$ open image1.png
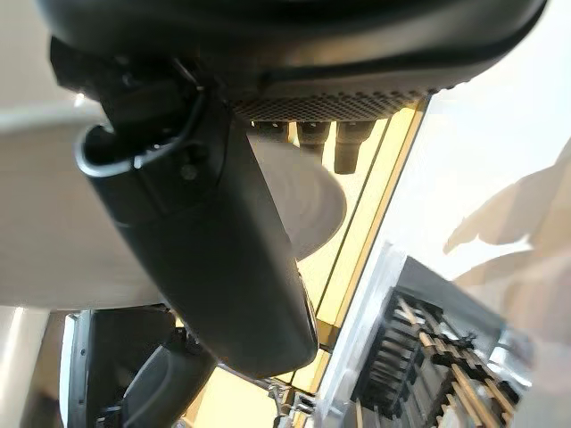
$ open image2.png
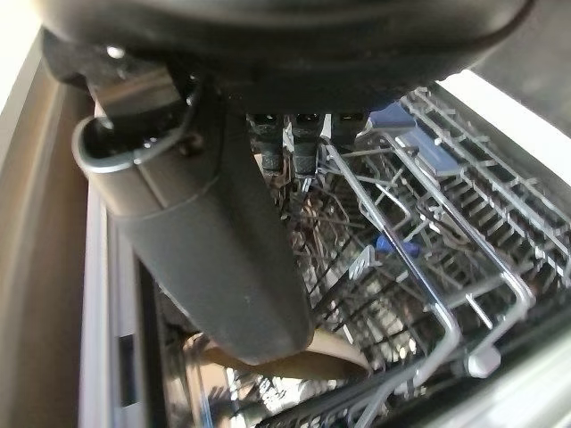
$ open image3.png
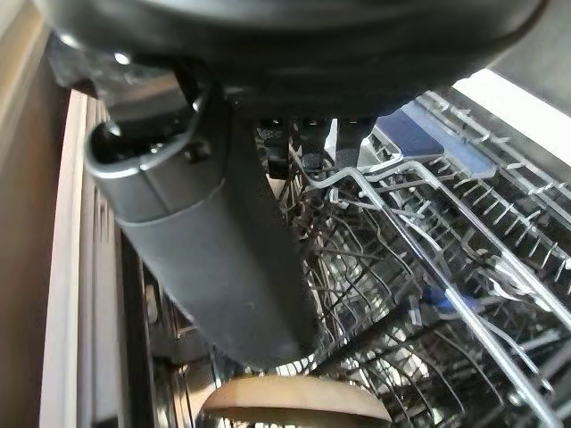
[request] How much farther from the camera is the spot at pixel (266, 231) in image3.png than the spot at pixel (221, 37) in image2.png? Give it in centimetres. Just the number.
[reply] 2.4
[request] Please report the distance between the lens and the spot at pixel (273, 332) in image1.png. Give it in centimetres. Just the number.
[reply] 8.4
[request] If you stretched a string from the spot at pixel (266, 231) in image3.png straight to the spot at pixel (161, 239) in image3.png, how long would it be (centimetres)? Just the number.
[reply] 2.4
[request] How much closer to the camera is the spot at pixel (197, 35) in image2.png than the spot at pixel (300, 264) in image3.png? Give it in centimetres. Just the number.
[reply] 4.4
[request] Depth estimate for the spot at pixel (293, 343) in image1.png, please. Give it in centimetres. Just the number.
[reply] 9.0
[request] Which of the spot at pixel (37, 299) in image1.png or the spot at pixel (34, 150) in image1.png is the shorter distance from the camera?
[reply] spot at pixel (34, 150) in image1.png
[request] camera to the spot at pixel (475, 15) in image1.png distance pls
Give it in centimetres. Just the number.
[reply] 4.5
